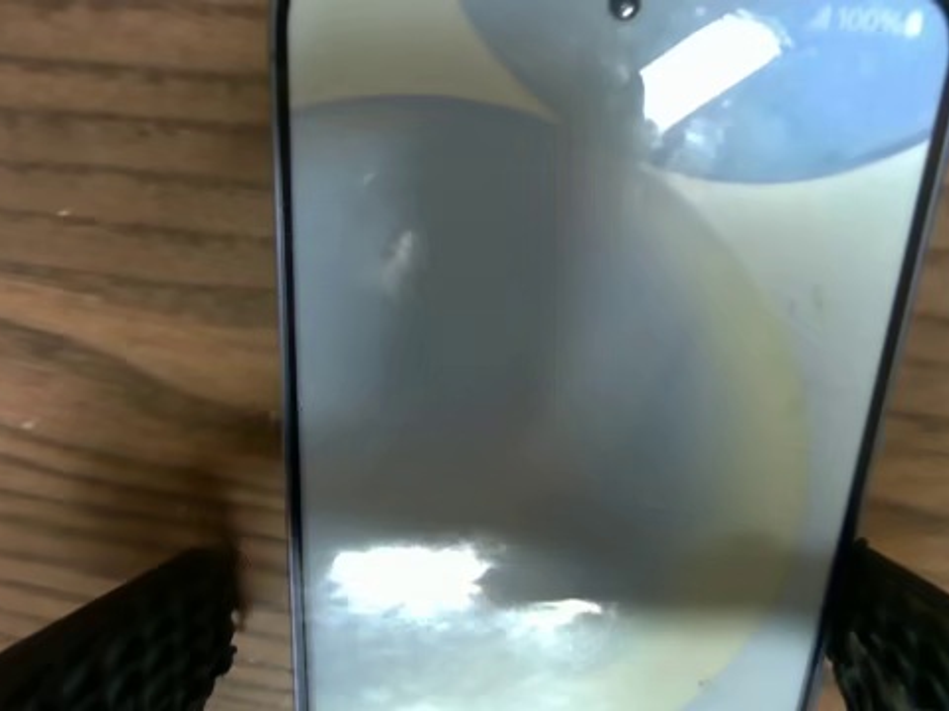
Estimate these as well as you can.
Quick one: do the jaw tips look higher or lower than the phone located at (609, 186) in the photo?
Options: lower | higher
lower
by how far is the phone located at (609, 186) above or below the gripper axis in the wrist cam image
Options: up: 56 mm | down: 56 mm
up: 56 mm
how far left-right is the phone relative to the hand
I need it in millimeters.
Right: 13 mm
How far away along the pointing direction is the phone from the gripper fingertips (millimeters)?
9 mm
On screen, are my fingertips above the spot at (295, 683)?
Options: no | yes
yes
